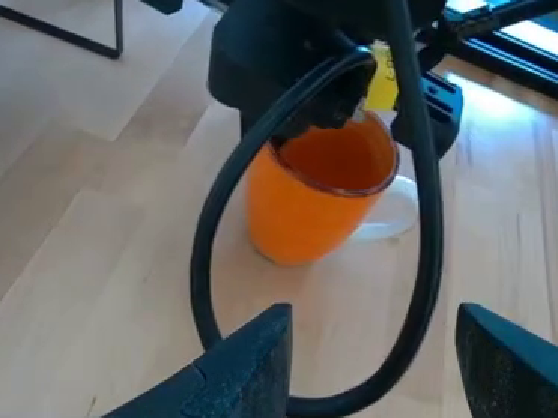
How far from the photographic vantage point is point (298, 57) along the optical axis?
0.674ft

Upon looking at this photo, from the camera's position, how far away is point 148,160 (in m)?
0.389

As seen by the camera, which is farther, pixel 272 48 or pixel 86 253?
pixel 86 253

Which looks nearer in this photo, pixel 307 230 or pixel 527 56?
pixel 307 230

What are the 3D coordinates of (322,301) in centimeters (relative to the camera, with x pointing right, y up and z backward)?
(3.2, -6.7, -34.7)

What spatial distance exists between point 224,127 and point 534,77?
0.415m

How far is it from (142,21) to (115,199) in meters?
0.216

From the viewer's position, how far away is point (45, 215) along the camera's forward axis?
1.117ft

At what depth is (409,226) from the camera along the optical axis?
0.411 m

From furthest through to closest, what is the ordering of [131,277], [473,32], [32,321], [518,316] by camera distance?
[473,32]
[518,316]
[131,277]
[32,321]

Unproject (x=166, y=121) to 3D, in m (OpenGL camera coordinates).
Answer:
(-0.092, 0.072, -0.419)

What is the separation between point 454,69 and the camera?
1.915 feet

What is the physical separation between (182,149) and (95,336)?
0.166 meters

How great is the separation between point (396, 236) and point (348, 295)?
0.252 ft

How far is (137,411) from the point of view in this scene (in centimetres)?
6.1

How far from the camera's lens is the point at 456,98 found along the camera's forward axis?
0.268 metres

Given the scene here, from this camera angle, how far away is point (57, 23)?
460 mm
